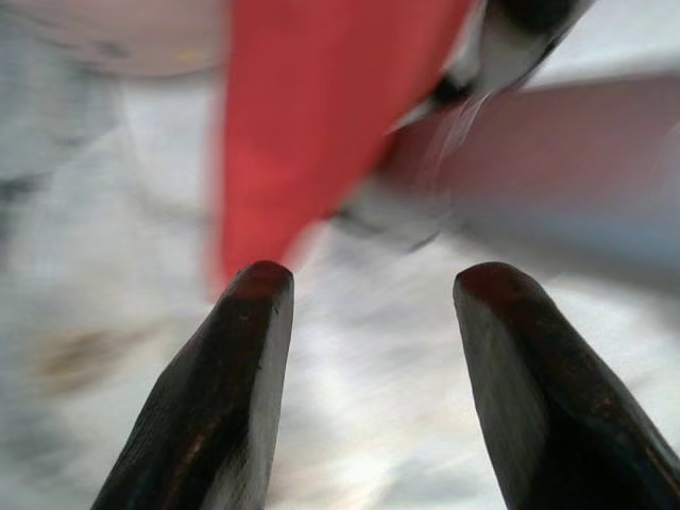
The point at (32, 197): less than 1 m from camera? Answer yes or no.
=> yes
So is the point at (58, 452) further from the camera than 0.44 m, would you say? Answer yes or no.
=> yes
Length of the straight line joining the point at (58, 452) and the point at (32, 197)?
=> The distance is about 0.473 m.
